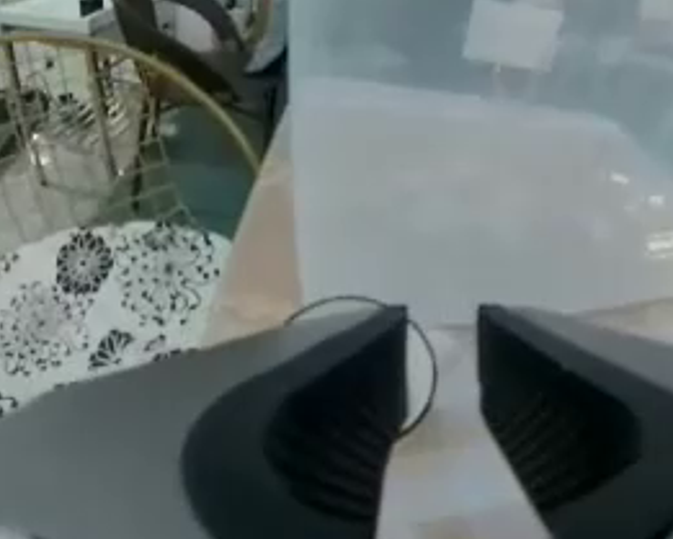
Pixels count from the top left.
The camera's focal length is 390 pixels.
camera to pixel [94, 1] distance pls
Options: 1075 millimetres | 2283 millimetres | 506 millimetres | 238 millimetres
1075 millimetres
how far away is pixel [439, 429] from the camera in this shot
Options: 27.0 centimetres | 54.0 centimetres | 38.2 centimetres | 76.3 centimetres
27.0 centimetres
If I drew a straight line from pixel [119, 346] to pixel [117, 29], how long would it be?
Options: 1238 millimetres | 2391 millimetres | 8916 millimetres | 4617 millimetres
1238 millimetres
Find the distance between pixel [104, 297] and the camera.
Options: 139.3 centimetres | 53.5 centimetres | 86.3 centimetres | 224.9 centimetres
53.5 centimetres
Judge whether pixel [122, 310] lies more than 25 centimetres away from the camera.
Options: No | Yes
Yes
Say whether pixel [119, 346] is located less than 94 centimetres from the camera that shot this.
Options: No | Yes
Yes
